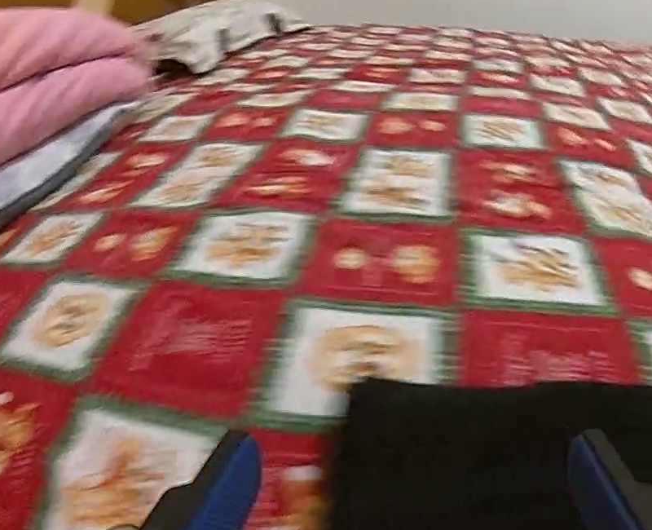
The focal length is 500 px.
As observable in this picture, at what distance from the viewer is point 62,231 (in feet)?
1.298

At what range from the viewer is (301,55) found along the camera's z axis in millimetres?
928

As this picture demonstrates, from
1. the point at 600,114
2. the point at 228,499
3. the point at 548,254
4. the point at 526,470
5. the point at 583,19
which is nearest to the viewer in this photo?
the point at 228,499

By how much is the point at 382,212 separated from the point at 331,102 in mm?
297

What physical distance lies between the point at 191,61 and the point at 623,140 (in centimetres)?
72.6

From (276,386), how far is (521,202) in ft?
0.818

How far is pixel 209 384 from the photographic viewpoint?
241 millimetres

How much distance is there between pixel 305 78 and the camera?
0.756 metres

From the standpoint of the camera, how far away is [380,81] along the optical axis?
0.697 m

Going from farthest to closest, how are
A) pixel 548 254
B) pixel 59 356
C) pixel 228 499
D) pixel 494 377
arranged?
pixel 548 254, pixel 59 356, pixel 494 377, pixel 228 499

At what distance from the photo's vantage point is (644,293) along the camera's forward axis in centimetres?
26.4

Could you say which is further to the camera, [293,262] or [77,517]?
[293,262]

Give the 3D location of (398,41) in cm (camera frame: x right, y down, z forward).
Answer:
(14.7, -50.5, 103.7)

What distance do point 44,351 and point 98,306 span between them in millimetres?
47

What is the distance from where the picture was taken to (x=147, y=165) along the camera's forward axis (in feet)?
1.687

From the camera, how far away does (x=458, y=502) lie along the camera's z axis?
0.506ft

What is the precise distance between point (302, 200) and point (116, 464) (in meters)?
0.245

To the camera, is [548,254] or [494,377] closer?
[494,377]

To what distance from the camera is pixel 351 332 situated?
0.263 metres

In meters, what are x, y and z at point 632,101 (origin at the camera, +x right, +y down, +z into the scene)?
(0.464, -0.269, 0.643)

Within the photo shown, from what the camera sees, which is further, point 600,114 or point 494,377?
point 600,114

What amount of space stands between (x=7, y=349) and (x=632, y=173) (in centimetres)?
55.4

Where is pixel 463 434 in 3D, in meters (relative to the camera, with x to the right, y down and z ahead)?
(0.050, 0.063, 0.172)
